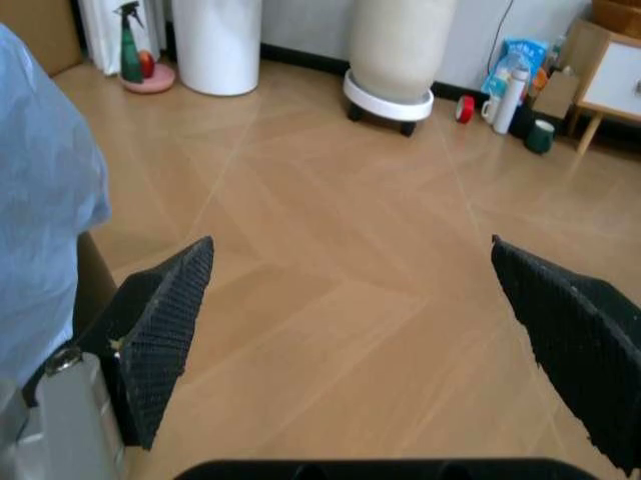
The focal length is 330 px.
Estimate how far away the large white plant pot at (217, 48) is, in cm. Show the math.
True span: about 32.6 cm
Edges: (177, 48), (258, 48)
Span in the image = 258 - 177 = 81 px
Distance from the camera = focal length * true span / span in the image = 330 * 32.6 / 81 = 132.8 cm
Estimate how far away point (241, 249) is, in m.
0.81
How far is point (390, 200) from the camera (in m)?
1.05
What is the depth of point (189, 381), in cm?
57.8
